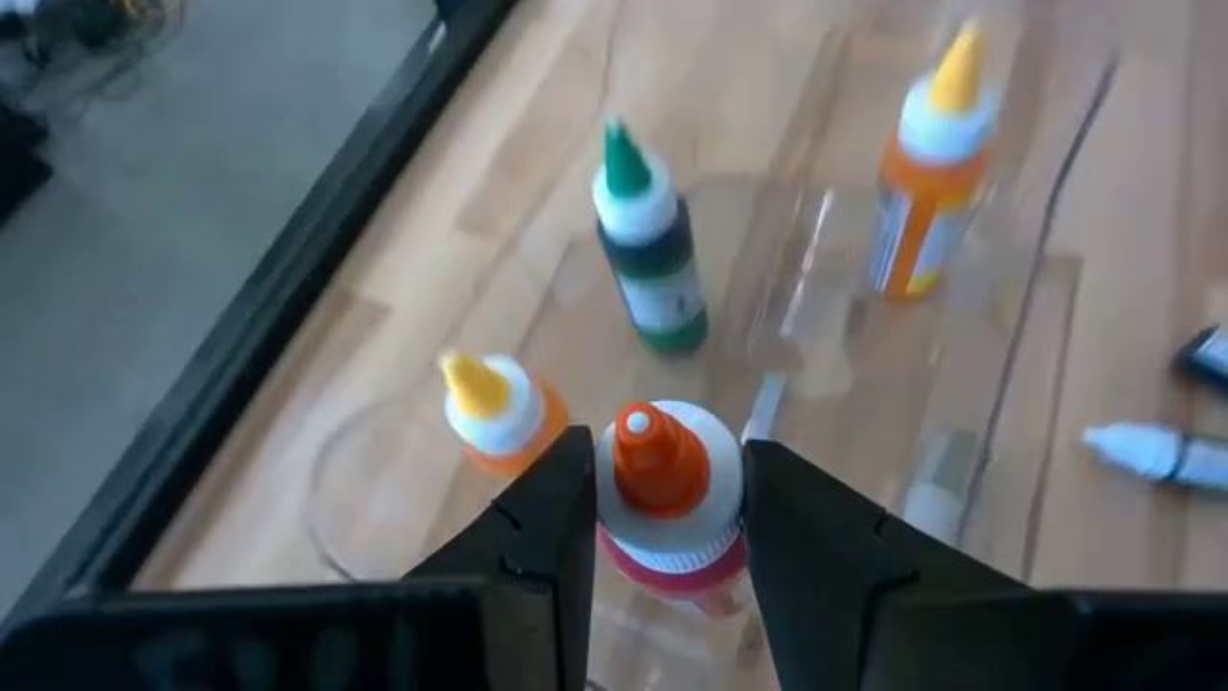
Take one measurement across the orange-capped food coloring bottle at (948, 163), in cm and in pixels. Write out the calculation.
True size ≈ 3.2 cm
Edges: (887, 148), (983, 172)
Size in the image = √((983 − 887)² + (172 − 148)²) = 99 px
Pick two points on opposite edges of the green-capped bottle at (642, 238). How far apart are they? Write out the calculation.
True size ≈ 3.1 cm
Edges: (603, 245), (690, 230)
Size in the image = √((690 − 603)² + (245 − 230)²) = 88 px
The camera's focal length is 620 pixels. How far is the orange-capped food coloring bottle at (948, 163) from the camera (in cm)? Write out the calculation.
Distance = focal length × true size / size in the image = 620 × 3.2 / 99 = 20.0 cm
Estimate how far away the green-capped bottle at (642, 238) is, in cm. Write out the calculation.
Distance = focal length × true size / size in the image = 620 × 3.1 / 88 = 21.8 cm
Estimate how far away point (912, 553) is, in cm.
6.5
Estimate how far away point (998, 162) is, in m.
0.296
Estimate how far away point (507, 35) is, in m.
0.424
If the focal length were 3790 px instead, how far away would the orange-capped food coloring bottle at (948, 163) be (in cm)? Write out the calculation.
Distance = focal length × true size / size in the image = 3790 × 3.2 / 99 = 122.5 cm
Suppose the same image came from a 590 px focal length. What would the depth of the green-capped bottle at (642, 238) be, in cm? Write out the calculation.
Distance = focal length × true size / size in the image = 590 × 3.1 / 88 = 20.8 cm
